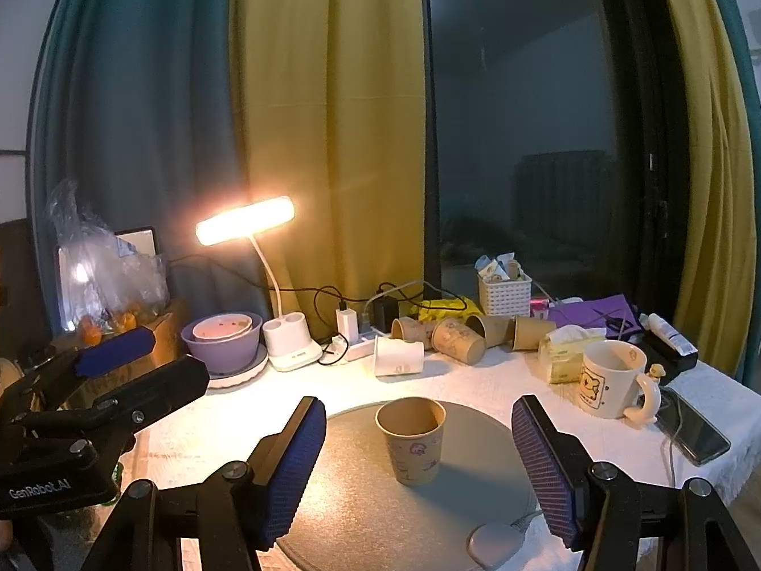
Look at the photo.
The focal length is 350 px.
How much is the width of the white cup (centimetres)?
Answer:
8.4
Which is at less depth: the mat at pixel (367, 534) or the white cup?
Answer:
mat
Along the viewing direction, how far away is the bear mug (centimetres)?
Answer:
41.3
